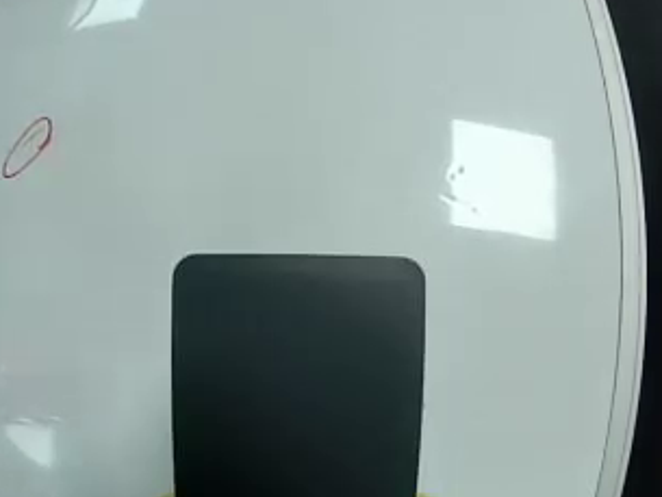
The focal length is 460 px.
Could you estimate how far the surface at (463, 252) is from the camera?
203 millimeters
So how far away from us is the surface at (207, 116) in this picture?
222 millimeters
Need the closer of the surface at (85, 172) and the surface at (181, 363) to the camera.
the surface at (181, 363)
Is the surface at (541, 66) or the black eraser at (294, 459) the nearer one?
the black eraser at (294, 459)
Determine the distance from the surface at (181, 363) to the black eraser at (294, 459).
29 millimeters
